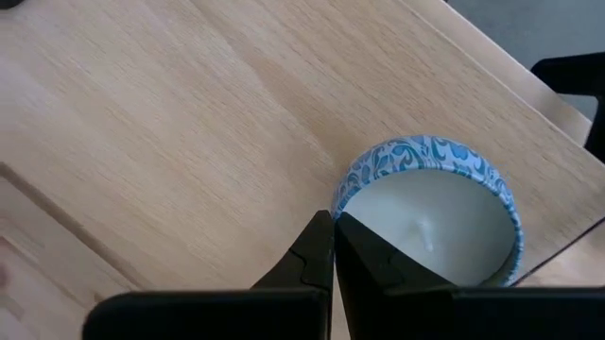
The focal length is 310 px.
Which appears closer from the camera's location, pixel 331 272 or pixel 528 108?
pixel 331 272

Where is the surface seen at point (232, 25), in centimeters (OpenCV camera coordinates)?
(-3.2, -6.1, 12.8)

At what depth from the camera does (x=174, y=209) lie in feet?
0.532

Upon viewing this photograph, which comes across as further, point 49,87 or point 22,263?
point 22,263

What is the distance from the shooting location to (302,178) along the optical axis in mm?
141

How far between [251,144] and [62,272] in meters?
0.441

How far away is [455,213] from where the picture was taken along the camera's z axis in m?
0.102

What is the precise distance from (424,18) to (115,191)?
17.3cm

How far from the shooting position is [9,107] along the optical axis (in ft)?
0.551

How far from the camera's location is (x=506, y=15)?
69.2cm

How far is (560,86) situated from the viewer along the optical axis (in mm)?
249

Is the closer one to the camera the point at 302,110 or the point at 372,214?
the point at 372,214

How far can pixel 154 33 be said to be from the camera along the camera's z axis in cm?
13.7

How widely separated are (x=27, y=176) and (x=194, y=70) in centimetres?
13.2

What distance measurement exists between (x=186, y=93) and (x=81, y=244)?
36.9 cm

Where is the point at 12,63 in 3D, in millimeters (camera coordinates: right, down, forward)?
(-155, -56, 159)

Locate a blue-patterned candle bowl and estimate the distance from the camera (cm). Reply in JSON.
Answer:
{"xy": [430, 212], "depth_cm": 10.3}

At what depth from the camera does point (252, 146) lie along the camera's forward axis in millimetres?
142
